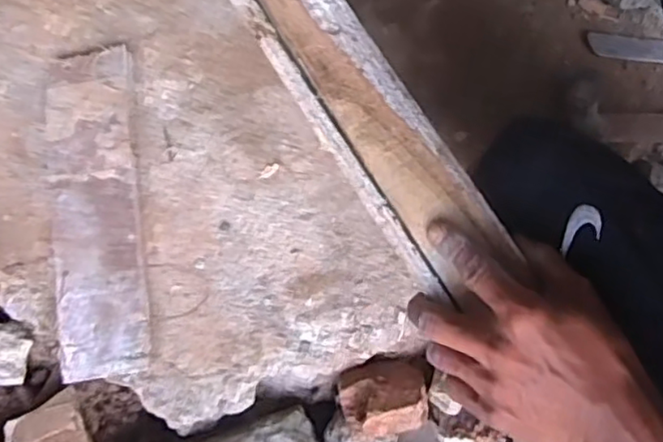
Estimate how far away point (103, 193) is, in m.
0.743
